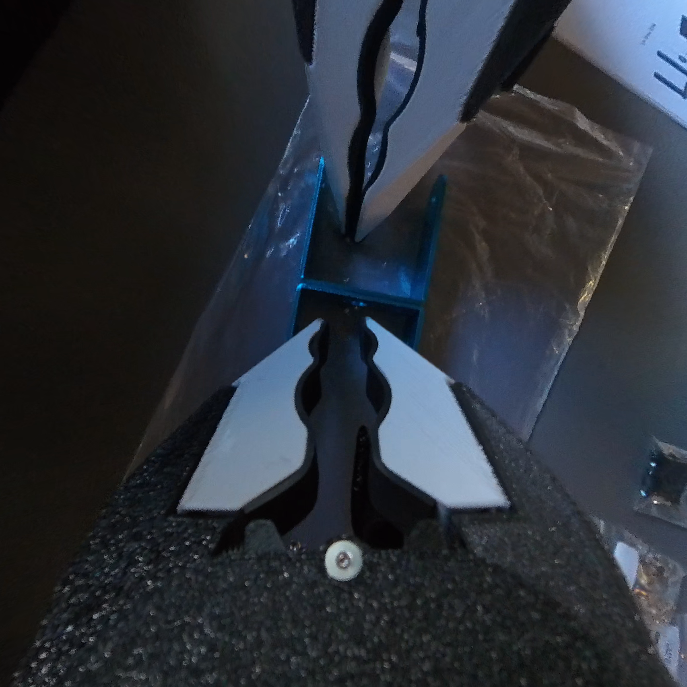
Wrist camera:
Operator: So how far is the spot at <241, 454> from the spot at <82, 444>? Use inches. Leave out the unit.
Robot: 5.1
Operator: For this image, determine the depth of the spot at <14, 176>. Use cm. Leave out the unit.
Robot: 15.9
